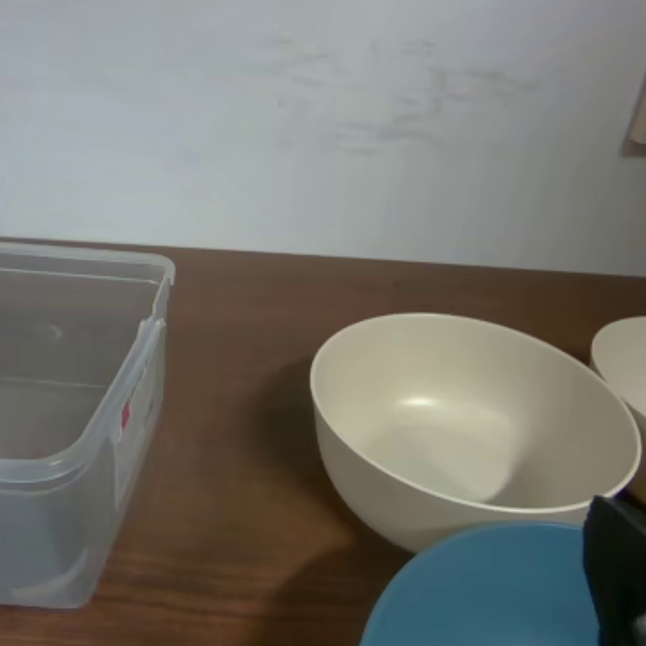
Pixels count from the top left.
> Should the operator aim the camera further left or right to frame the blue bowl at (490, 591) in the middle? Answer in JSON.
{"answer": "right"}
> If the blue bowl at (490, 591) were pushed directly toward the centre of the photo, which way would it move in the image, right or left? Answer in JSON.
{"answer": "left"}
